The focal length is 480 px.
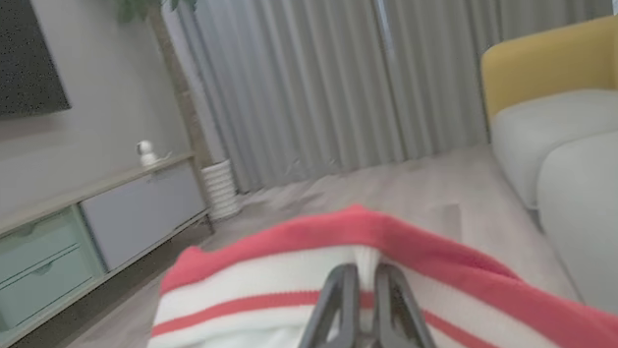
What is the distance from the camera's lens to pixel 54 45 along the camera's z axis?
2.599m

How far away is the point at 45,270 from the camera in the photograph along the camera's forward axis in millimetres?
1822

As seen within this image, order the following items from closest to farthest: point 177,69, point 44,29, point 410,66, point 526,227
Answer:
point 526,227
point 44,29
point 177,69
point 410,66

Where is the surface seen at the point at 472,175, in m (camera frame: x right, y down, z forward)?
(0.930, 0.006, 2.695)

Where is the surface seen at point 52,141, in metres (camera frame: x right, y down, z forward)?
(-1.195, -0.145, 2.429)

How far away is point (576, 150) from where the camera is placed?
1.234 m

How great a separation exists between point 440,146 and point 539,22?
1.054m

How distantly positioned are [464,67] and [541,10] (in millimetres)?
611

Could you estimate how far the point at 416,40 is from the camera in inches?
136.68

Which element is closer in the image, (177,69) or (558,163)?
(558,163)

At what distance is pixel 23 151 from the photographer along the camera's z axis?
2265 millimetres

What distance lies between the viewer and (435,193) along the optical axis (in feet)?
8.262

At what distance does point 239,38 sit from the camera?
12.477 feet

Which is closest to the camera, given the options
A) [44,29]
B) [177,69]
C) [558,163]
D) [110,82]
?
[558,163]

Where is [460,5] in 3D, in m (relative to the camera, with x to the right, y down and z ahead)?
(1.033, -1.140, 3.352)

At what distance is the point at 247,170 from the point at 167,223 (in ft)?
4.971

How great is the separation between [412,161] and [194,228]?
1573 millimetres

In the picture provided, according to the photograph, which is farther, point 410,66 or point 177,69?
point 410,66

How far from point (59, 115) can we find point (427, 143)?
2.349 metres

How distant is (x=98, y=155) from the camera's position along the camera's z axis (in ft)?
8.809

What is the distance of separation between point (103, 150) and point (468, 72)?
238.9cm

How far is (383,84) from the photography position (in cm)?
359.3

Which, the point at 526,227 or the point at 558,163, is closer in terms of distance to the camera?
the point at 558,163
